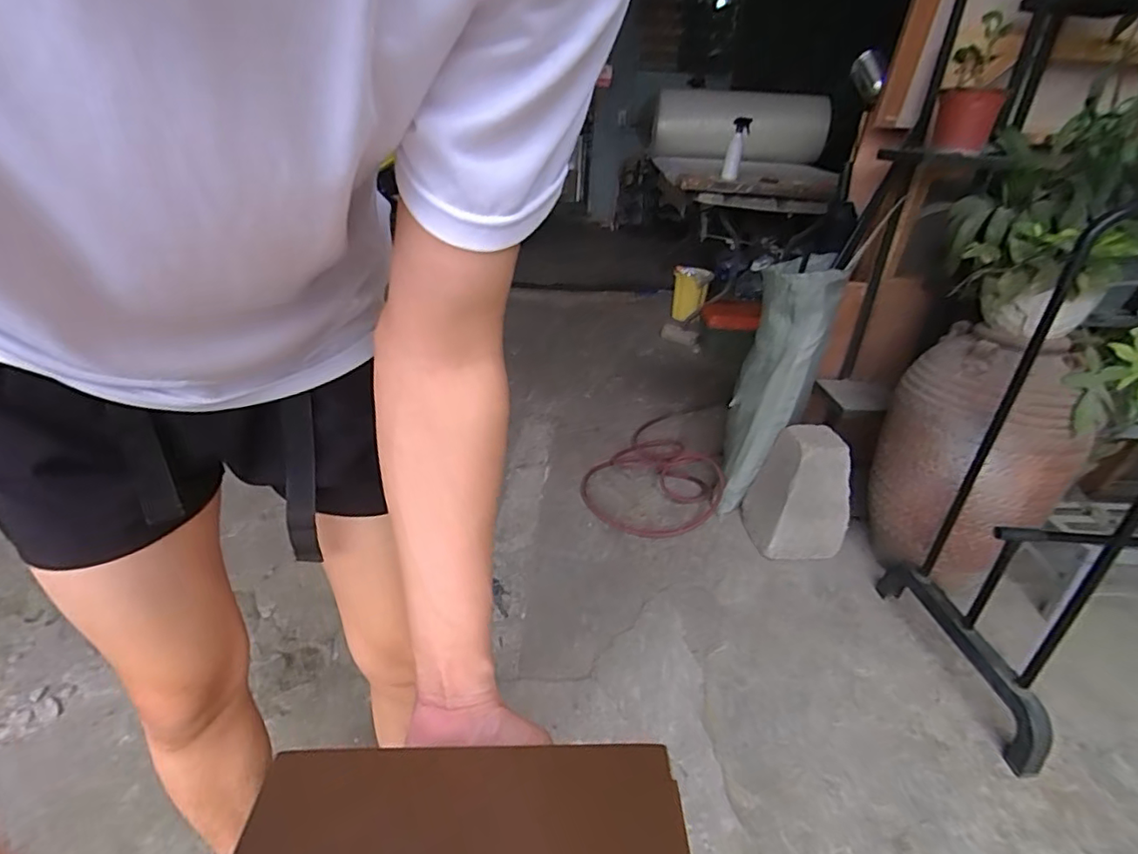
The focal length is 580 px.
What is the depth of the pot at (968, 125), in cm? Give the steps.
Edge pixels: (931, 147), (1004, 93)
Actual span ~ 19.8 cm
Span in pixels = sqrt((1004 - 931)**2 + (147 - 93)**2) = 91 px
Depth = focal length * actual span / span in pixels = 580 * 19.8 / 91 = 126.2 cm
